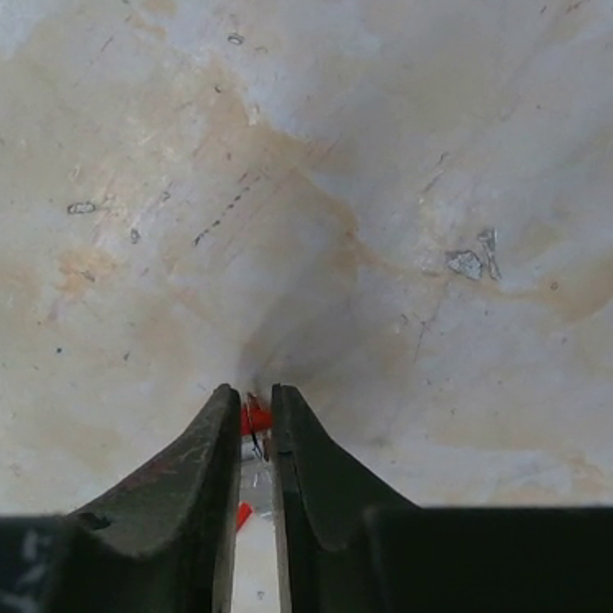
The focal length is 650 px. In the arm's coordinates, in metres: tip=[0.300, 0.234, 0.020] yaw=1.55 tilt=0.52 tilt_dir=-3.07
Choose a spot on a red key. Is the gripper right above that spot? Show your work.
Red key: pixel (251, 420)
Where the gripper would land: (261, 382)
Gap right in the picture ≈ -0.002 m
Gap up in the picture ≈ -0.010 m
Picture right, in the arm's axes = (cos(yaw), sin(yaw)) = (cos(1.55), sin(1.55)) = (0.021, 1.000)
Picture up, in the arm's axes = (-sin(yaw), cos(yaw)) = (-1.000, 0.021)
Move = gap right × picture right + gap up × picture up = -0.002 × (0.021, 1.000) + (-0.010) × (-1.000, 0.021) = (0.010, -0.002) m
New position = tip + move = (0.300, 0.234) + (0.010, -0.002) = (0.310, 0.232) m
Distance to move = √(0.010² + (-0.002)²) = 0.010 m
Lined up (within 0.02 m)? 0.010 < 0.02, so yes
